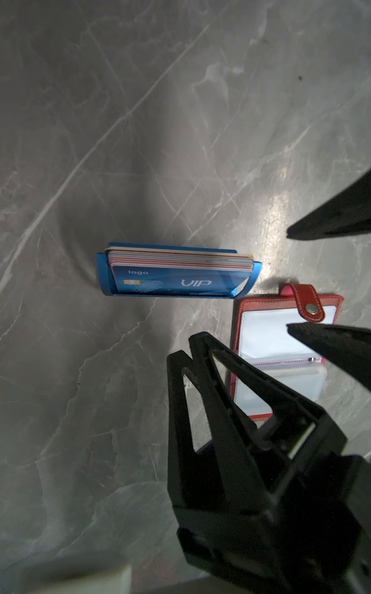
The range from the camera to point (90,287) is 183 mm.
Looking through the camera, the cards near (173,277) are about 151 mm away.
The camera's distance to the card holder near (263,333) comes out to 219 mm.
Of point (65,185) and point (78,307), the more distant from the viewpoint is point (78,307).
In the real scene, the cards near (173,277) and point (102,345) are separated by 105 mm, point to point.
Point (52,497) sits 254 mm from the camera.
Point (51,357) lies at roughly 198 mm from the camera.
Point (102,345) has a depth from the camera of 201 mm.
